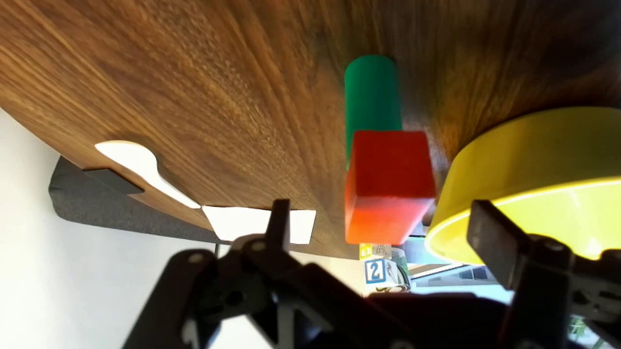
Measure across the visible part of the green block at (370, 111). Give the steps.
True size ~ 2.8 cm
Edges: (345, 112), (401, 111)
Size in the image = sqrt((401 - 345)**2 + (112 - 111)**2) = 56 px
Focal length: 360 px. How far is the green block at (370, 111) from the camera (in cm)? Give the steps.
Distance from the camera = focal length * true size / size in the image = 360 * 2.8 / 56 = 18.0 cm
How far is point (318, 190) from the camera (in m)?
0.35
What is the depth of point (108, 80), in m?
0.21
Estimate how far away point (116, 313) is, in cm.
148.4
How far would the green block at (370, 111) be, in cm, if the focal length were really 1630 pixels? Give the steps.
Distance from the camera = focal length * true size / size in the image = 1630 * 2.8 / 56 = 81.5 cm
